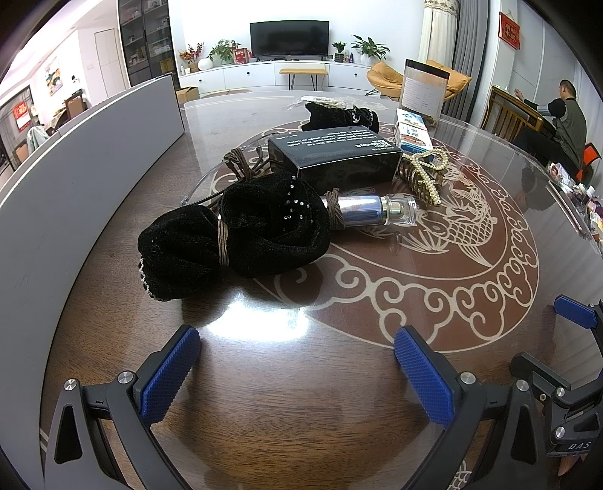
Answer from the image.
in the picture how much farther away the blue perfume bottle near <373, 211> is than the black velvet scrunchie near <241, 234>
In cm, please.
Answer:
around 3.3cm
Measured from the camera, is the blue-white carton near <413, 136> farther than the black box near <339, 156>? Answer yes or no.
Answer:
yes
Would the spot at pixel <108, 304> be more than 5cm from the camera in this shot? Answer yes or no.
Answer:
yes
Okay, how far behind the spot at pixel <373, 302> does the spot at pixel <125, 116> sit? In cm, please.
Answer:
around 2.8cm
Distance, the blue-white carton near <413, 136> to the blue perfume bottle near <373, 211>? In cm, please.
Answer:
around 16.8cm
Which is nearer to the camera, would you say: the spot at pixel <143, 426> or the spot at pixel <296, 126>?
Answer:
the spot at pixel <143, 426>
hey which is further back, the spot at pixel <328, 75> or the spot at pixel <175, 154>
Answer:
the spot at pixel <328, 75>
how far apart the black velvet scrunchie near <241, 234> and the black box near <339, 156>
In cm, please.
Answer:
around 10.2cm
